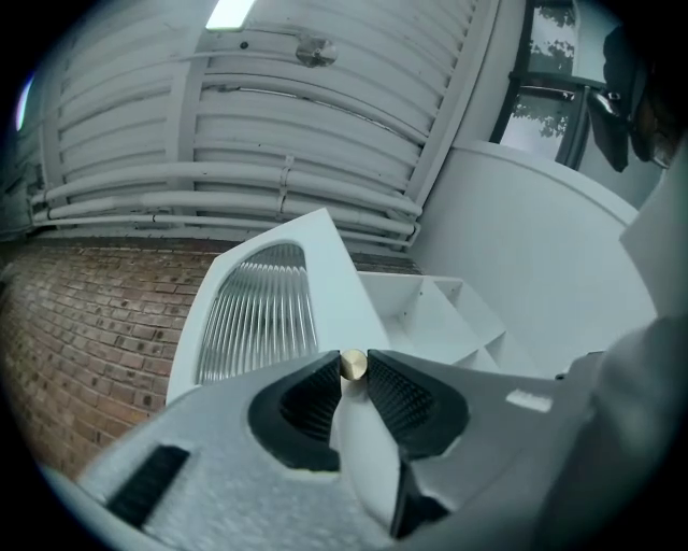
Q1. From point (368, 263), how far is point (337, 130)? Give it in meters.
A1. About 1.008 m.

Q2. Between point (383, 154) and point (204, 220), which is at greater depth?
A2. Point (383, 154) is farther.

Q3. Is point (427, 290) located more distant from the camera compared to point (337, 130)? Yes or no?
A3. no

